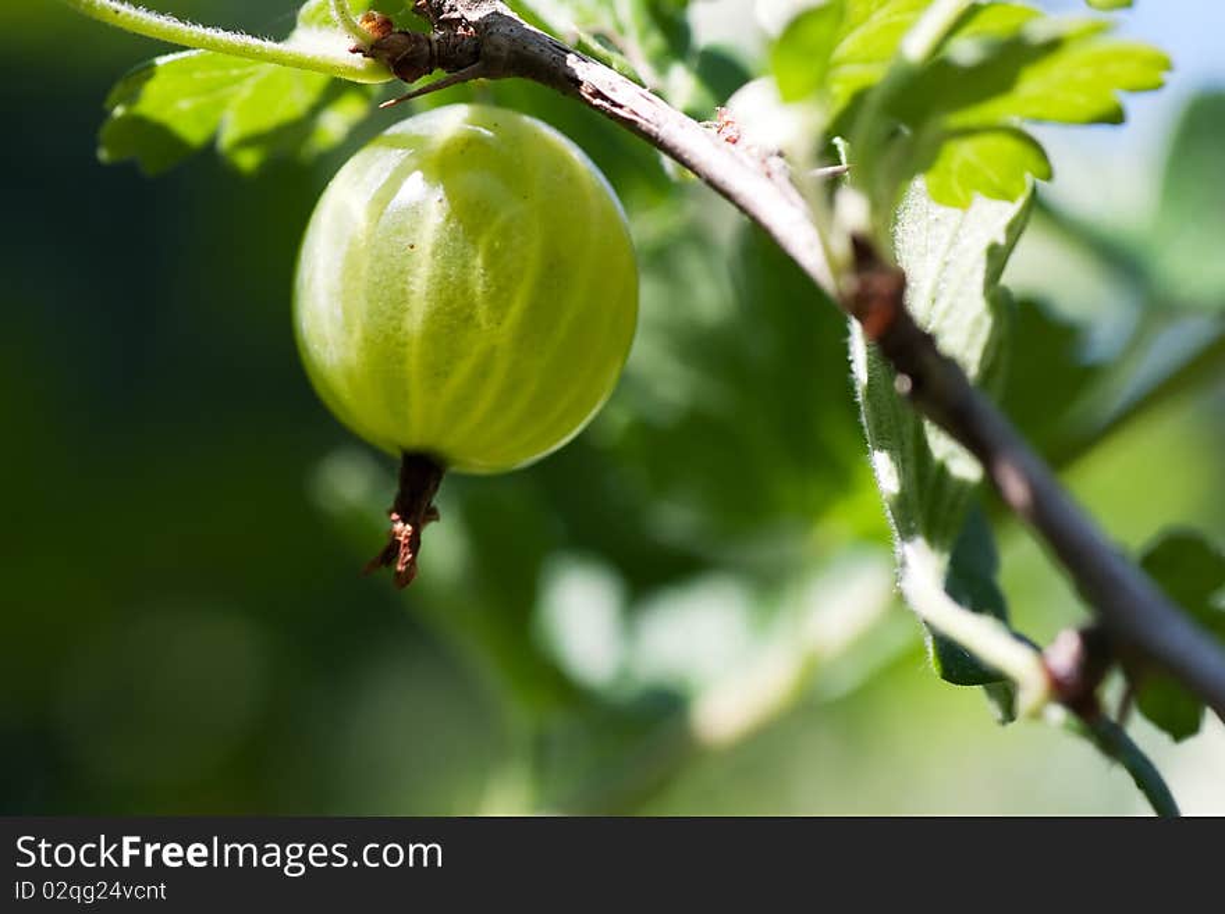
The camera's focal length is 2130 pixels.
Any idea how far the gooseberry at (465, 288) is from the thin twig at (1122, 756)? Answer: Approximately 4.0 centimetres.
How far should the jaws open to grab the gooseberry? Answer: Approximately 1.7 centimetres.
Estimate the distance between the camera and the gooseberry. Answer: I'd say 10.7 centimetres.
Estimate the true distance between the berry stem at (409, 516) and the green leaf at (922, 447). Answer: That's roughly 2.7 centimetres.
